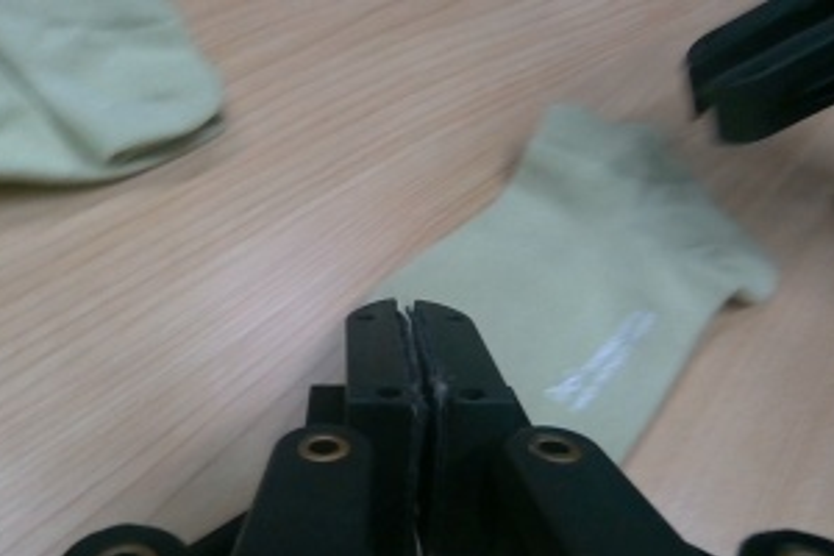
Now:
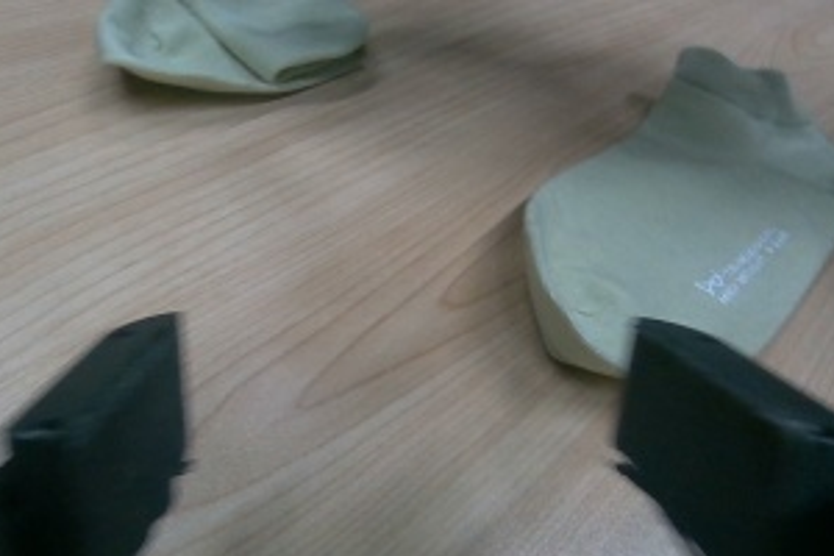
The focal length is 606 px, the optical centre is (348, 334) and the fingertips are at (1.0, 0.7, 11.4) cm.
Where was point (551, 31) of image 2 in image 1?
[442, 80]
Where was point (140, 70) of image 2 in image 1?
out of view
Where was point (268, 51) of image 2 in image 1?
[103, 129]
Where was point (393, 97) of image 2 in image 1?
[252, 171]
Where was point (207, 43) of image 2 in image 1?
[31, 121]
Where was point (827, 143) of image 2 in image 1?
[707, 202]
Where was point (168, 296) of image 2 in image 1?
out of view
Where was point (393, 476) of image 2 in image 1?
out of view
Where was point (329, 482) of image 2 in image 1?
out of view
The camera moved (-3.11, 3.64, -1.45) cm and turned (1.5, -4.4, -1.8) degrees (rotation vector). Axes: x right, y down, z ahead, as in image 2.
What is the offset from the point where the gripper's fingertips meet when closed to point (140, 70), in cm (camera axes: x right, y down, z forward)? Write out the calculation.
Match in image 1: out of view, so can't triangulate
Depth by eye ≈ 17.6 cm
Right of the camera = (x − centre x) × depth / focal length = (140 − 348) × 17.6 / 606 = -6.0 cm
Down from the camera = (y − centre y) × depth / focal length = (70 − 334) × 17.6 / 606 = -7.7 cm
Offset = (right, down, depth) − fingertips = (-6.0, -7.7, 17.6) − (1.0, 0.7, 11.4) = (-7.0, -8.4, 6.2) cm
Would closing now pinch that exact spot? no
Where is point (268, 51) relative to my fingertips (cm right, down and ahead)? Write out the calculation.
Match in image 1: (103, 129)
Lens distortion: small
Corrected for the turn = (103, 129) rotated by (-1.5, 4.4, 1.8) degrees = (163, 145)
Parallax in x = 163 − 268 = -105 px
Pixels from centre = 163 − 348 = -185 px
Depth = (focal length × move right − pixels from centre × move ahead) / parallax = (606 × (-3.11) − (-185) × (-1.45)) / (-105) = (-1884.66 − 268.25) / (-105) = -2152.91 / (-105) = 20.5 cm
Right of the camera = (x − centre x) × depth / focal length = (268 − 348) × 20.5 / 606 = -2.7 cm
Down from the camera = (y − centre y) × depth / focal length = (51 − 334) × 20.5 / 606 = -9.6 cm
Offset = (right, down, depth) − fingertips = (-2.7, -9.6, 20.5) − (1.0, 0.7, 11.4) = (-3.7, -10.3, 9.1) cm
Would closing now pinch that exact spot? no
